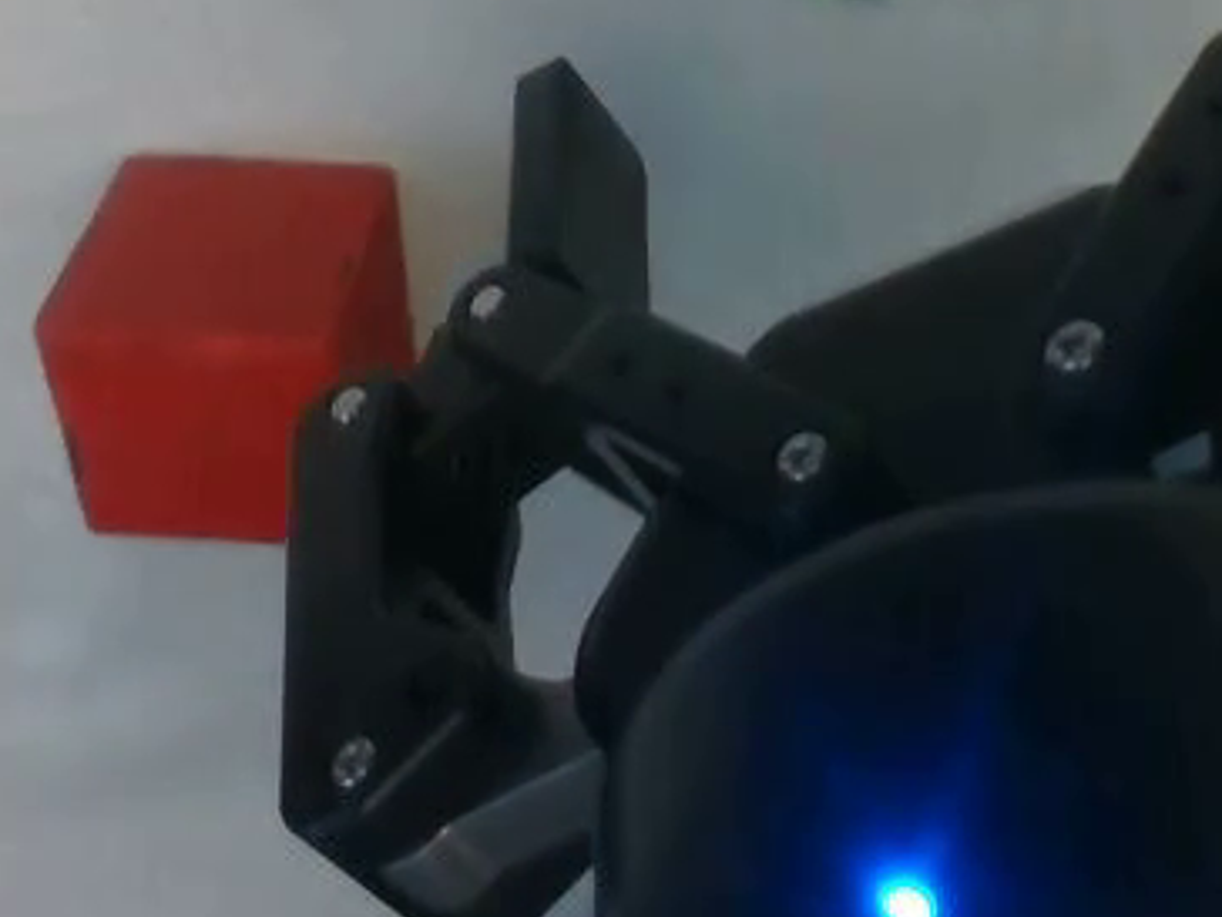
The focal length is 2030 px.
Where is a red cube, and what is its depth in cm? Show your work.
Position in the image: (233, 287)
Edges: (215, 535), (233, 159)
Apparent size = √((233 - 215)² + (535 - 159)²) = 376 px
Actual size ≈ 6.6 cm
Distance = focal length · actual size / apparent size = 2030 · 6.6 / 376 = 35.6 cm
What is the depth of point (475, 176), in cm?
36.7
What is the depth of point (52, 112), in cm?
36.8
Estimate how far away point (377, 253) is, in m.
0.360
